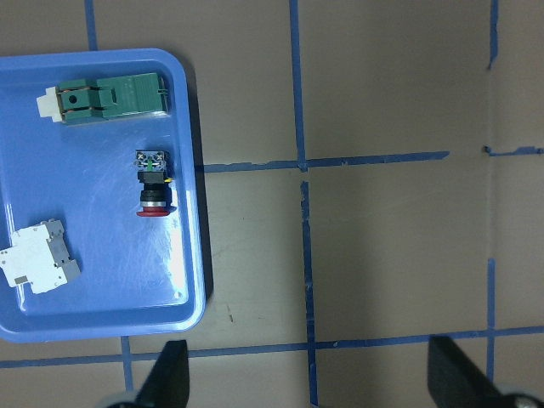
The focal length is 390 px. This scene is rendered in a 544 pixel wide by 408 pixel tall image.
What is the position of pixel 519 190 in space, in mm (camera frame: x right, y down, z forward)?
(312, -19, 501)

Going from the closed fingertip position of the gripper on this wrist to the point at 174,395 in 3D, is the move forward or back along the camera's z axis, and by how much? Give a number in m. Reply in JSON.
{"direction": "back", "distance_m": 0.034}

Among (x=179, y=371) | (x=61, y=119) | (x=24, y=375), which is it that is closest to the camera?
(x=179, y=371)

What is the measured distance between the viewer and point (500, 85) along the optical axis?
48.4cm

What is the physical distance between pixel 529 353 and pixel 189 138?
52.5 centimetres

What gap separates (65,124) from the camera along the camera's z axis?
457 millimetres

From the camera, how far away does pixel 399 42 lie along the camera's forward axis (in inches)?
18.68

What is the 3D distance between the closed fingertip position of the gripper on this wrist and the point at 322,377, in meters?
0.403

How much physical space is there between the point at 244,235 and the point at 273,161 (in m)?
0.099

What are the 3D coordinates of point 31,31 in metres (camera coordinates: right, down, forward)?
(-0.285, -0.204, 0.460)

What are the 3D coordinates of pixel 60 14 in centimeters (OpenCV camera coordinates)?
(-24.9, -22.3, 45.9)

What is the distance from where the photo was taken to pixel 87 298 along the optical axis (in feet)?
1.637

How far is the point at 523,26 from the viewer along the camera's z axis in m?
0.477

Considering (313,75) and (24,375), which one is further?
(24,375)

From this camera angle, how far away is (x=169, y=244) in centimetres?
49.4

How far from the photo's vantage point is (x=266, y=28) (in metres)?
0.468

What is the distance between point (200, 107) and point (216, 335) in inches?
11.38

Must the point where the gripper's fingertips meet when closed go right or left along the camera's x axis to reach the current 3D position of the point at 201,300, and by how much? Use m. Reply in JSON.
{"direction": "left", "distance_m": 0.101}

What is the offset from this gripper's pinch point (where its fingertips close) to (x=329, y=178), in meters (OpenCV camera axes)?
(0.056, -0.091, 0.331)

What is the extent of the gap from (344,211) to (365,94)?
14.5 centimetres

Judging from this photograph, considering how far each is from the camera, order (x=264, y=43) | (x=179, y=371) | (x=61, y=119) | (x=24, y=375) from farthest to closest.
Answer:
(x=24, y=375) > (x=264, y=43) > (x=61, y=119) > (x=179, y=371)

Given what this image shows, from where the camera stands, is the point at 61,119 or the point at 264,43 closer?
the point at 61,119

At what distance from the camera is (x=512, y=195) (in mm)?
501

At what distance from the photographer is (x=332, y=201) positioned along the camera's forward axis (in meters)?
0.495

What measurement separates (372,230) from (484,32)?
275 mm

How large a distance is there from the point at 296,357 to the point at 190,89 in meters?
0.365
